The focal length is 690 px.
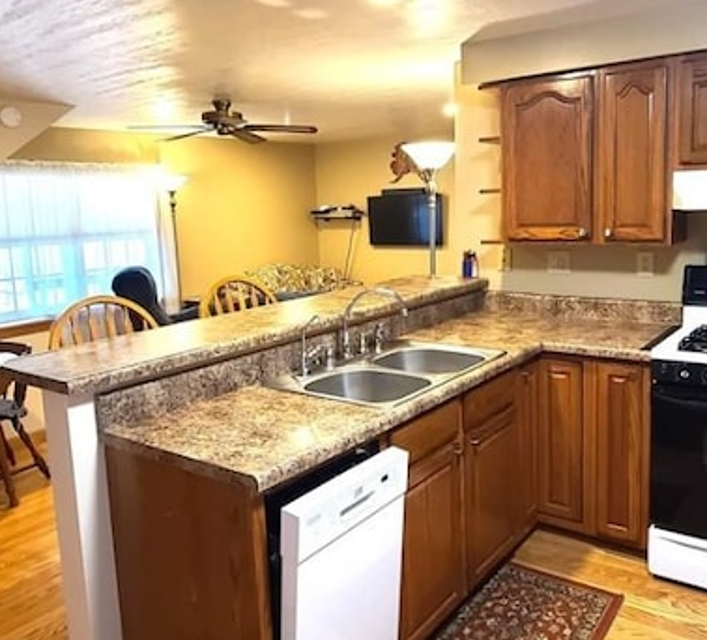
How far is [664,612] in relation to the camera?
96.6 inches

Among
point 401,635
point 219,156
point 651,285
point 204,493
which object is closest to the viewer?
point 204,493

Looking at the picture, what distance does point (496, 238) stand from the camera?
3601 mm

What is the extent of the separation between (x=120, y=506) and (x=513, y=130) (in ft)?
7.85

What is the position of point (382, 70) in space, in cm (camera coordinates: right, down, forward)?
(17, -140, 390)

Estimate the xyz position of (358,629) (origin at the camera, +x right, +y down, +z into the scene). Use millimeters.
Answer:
(14, 827, 1814)

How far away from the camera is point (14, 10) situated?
2603 mm

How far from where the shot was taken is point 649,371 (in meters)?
2.63

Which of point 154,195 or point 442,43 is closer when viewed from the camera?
point 442,43

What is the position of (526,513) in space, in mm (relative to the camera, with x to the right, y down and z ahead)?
(749, 837, 2923)

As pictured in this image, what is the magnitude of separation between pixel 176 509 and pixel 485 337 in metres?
1.65

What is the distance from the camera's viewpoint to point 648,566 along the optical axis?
274cm

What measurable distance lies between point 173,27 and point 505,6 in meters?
1.36

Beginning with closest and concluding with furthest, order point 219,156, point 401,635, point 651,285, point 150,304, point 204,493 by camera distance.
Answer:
point 204,493
point 401,635
point 651,285
point 150,304
point 219,156

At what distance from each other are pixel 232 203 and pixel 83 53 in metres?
3.92

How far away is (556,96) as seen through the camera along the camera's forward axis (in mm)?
3082

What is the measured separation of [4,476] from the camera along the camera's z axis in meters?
3.79

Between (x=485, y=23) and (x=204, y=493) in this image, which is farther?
(x=485, y=23)

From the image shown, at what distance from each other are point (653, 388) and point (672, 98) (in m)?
1.19

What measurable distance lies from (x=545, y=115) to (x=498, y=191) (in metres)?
0.50

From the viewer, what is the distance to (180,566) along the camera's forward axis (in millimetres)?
1749

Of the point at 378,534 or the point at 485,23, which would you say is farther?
the point at 485,23

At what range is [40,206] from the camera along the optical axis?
556cm
